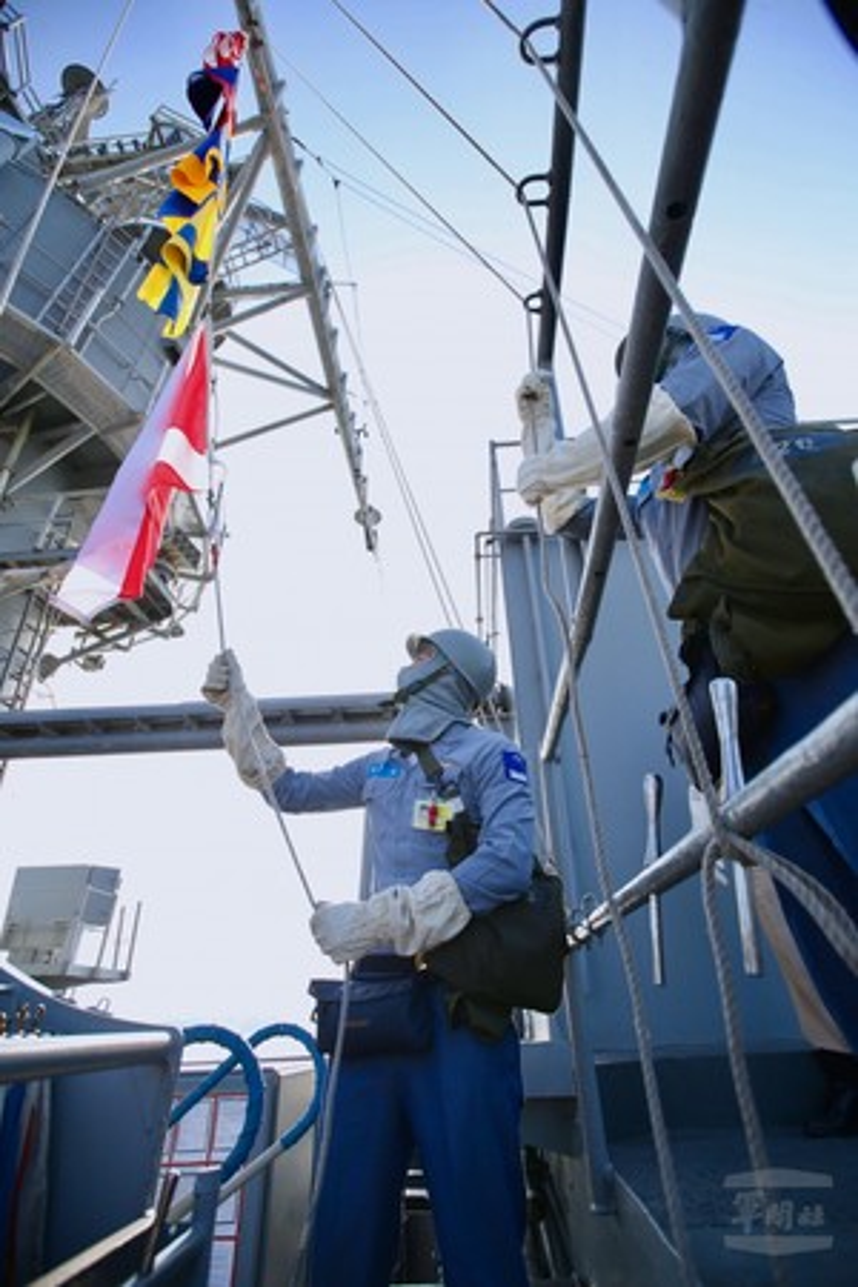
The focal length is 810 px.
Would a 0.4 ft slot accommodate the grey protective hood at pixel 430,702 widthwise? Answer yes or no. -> no
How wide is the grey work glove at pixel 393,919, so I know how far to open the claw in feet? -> 0.4 ft
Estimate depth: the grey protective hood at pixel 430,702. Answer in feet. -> 6.3 ft
